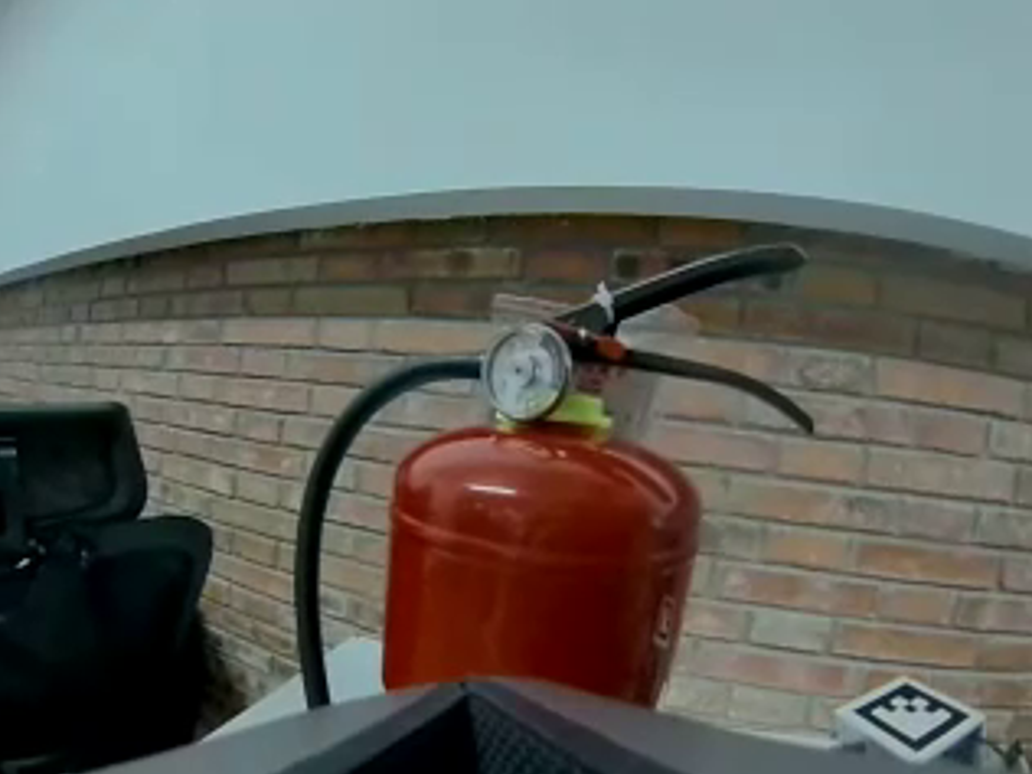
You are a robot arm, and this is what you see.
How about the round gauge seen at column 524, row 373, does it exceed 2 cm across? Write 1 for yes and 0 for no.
1
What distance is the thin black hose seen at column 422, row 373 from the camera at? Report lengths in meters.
0.235 m.
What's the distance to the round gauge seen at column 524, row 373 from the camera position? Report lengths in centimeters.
18.2 cm.
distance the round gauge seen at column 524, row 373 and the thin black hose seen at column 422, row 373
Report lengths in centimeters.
6.8 cm.
